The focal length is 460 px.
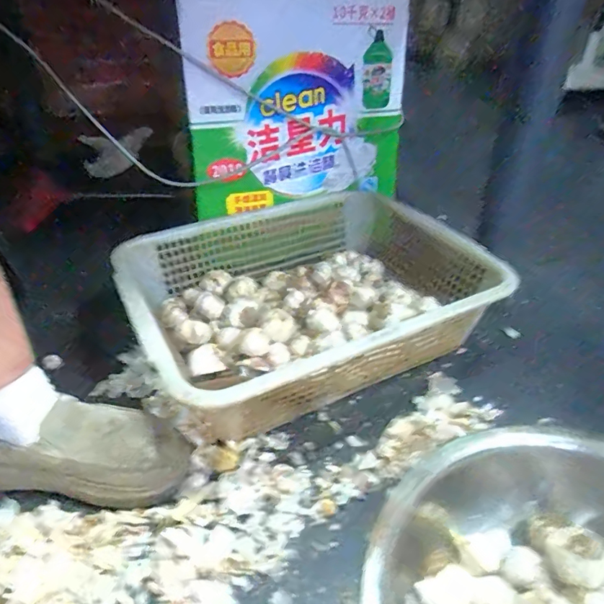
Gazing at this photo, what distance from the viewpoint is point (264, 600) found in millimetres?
422

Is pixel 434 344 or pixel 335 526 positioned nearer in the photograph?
pixel 335 526

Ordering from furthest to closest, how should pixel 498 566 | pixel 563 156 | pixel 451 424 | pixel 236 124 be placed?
1. pixel 236 124
2. pixel 563 156
3. pixel 451 424
4. pixel 498 566

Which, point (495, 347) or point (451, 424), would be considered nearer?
point (451, 424)

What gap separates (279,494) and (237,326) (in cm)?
24.4

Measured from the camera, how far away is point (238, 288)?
707 millimetres

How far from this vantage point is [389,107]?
822 mm

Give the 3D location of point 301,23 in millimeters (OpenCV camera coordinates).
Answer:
(-1, -429, 714)

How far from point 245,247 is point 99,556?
0.49 metres

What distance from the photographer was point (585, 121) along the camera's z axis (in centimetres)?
58.0

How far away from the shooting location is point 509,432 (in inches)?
17.50

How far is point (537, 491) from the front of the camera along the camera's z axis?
18.40 inches

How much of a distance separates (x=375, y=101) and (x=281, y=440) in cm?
59.0

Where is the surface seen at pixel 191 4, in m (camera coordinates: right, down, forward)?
(-0.154, -0.415, 0.648)

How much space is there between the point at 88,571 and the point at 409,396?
41.2cm

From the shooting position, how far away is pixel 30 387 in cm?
48.7

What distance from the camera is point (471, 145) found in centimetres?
87.2

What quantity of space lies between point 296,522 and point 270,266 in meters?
0.44

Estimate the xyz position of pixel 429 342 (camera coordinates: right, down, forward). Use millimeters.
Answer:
(168, 53, 613)

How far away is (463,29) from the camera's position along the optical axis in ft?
2.18

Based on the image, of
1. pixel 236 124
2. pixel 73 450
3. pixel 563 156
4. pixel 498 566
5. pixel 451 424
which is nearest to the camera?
pixel 498 566

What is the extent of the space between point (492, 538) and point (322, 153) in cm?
61.8

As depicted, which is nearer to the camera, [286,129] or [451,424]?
[451,424]
